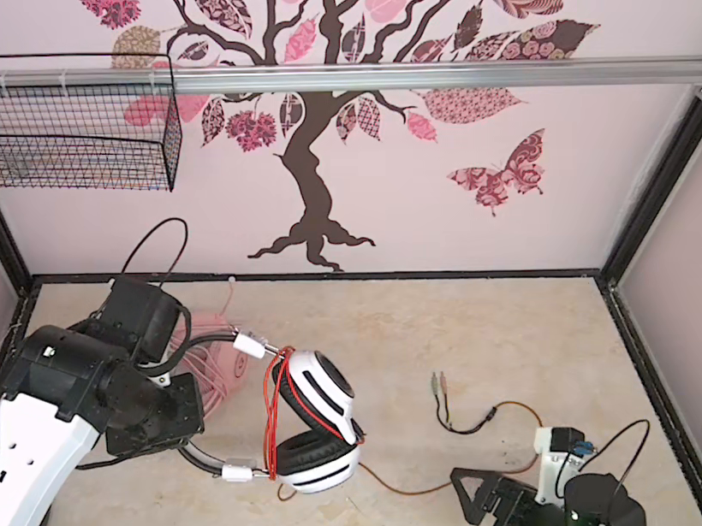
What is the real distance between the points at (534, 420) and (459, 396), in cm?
12.6
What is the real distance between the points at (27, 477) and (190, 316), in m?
0.214
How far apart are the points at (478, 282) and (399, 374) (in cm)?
29.3
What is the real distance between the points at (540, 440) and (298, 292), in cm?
60.3
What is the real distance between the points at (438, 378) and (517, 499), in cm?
40.4
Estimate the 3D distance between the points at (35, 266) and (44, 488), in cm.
93.8
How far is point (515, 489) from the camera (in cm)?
69.2
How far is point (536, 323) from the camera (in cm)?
116.8
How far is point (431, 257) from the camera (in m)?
1.256
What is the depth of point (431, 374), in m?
1.088
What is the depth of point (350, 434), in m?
0.648
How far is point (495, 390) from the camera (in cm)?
107.2
